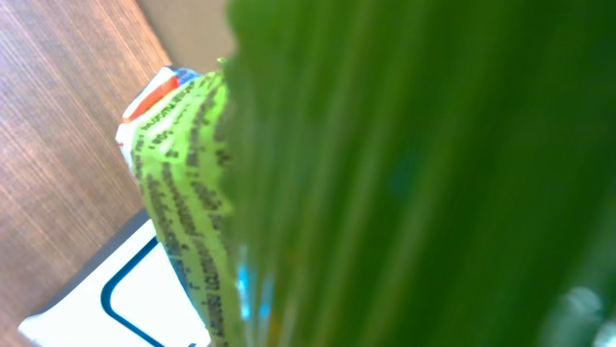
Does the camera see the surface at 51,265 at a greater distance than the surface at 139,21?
No.
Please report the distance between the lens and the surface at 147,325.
18.6 cm.
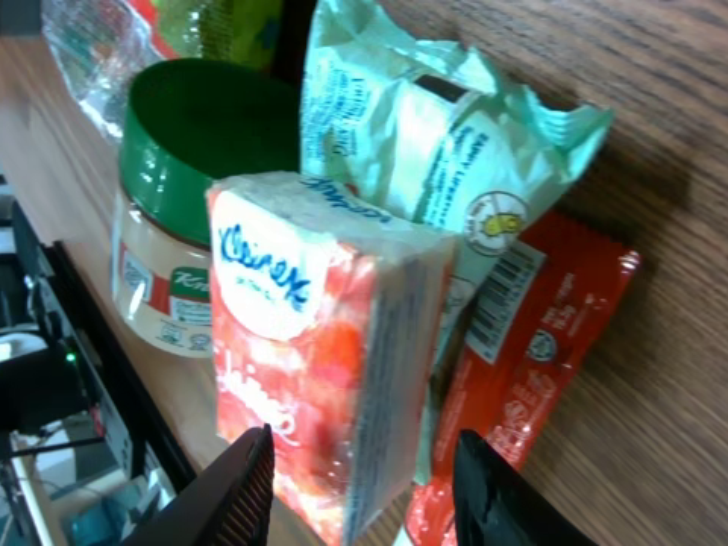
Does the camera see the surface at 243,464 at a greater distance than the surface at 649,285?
No.
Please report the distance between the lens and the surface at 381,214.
10.4 cm.
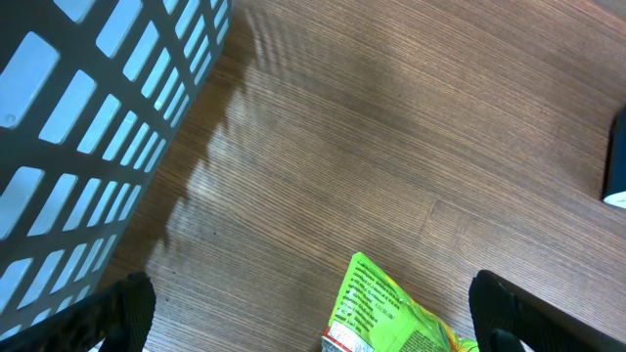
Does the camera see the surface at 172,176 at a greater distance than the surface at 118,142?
Yes.
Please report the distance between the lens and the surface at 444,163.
30.3 cm.
